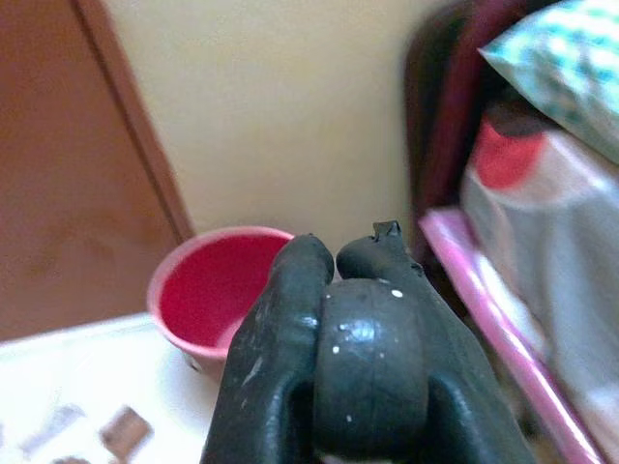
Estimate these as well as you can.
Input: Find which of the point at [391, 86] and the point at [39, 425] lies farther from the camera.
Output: point at [39, 425]
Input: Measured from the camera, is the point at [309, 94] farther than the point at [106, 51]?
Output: Yes.
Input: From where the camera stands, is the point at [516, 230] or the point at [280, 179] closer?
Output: point at [516, 230]
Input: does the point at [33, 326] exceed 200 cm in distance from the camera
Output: No.
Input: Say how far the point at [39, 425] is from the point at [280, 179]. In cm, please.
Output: 69.0
